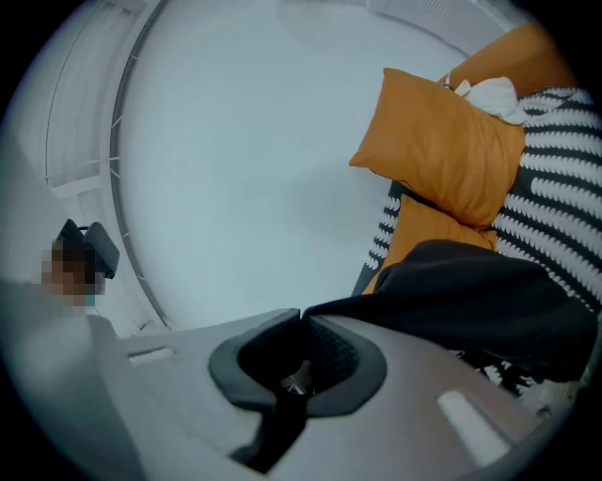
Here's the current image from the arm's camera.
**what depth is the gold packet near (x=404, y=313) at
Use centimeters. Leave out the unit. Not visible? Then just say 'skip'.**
skip

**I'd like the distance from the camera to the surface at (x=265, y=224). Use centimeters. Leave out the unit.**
69.1

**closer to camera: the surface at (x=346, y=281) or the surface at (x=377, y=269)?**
surface at (x=377, y=269)

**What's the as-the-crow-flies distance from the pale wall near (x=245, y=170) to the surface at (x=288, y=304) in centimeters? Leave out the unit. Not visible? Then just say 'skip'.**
83.1

